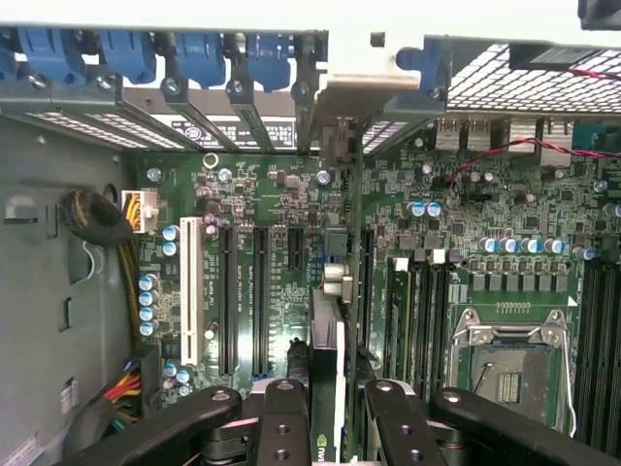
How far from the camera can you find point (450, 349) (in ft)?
0.77

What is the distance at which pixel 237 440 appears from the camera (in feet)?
0.30

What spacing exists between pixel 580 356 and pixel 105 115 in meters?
0.29

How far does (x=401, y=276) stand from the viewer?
22.7 centimetres

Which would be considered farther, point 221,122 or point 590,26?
point 221,122

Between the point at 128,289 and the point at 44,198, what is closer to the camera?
the point at 44,198

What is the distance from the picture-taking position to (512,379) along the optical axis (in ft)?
0.78

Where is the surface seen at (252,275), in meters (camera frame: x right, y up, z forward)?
(-0.034, -0.023, 0.230)

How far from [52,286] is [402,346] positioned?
0.615ft

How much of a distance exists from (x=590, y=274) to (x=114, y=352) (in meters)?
0.29

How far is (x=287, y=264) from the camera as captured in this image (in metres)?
0.23

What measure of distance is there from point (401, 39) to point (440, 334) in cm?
19.5

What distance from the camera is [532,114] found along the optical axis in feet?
0.63

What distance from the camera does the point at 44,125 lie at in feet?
0.47

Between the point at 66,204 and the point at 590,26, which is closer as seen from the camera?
the point at 590,26

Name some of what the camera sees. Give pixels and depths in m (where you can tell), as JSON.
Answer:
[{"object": "gpu", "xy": [328, 369], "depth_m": 0.133}, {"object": "CPU socket", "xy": [510, 363], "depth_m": 0.237}, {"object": "pale bracket", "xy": [362, 82]}, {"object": "green motherboard", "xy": [243, 195], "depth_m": 0.227}]

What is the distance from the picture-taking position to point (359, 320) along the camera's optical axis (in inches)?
9.12

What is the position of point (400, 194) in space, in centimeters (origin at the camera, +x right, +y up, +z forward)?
(5.4, 2.6, 22.9)
